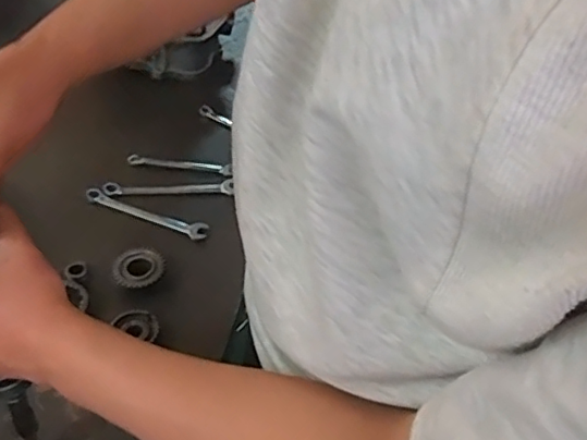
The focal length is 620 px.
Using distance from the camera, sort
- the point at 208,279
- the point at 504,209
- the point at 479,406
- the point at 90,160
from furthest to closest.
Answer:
1. the point at 90,160
2. the point at 208,279
3. the point at 479,406
4. the point at 504,209

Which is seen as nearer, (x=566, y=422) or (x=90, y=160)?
(x=566, y=422)

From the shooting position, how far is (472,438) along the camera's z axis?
222 millimetres

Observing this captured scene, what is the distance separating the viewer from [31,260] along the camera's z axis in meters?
0.406

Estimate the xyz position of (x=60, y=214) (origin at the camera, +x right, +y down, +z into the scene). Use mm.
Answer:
(-347, -8, 908)

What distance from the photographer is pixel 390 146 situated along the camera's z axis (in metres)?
0.200

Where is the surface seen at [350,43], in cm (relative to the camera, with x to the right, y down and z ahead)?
(1.8, -5.8, 20.8)

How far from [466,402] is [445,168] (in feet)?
0.333

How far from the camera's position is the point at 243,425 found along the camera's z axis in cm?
34.3

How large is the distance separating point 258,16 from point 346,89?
0.246 feet

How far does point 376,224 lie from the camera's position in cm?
26.8

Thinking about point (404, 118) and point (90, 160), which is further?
point (90, 160)

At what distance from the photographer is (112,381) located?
1.218ft

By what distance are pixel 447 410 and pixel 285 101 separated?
0.149 metres

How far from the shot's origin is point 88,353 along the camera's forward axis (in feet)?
1.237

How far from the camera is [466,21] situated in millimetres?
170

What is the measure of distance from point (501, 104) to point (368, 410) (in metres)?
0.214

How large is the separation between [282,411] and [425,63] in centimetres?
22.6

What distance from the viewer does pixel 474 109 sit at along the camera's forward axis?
16.6 centimetres

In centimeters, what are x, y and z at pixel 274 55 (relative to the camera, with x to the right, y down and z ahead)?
(-0.9, -7.1, 27.3)

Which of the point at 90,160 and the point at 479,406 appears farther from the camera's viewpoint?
the point at 90,160

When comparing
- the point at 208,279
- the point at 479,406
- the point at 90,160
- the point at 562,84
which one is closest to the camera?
the point at 562,84

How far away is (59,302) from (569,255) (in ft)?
1.056
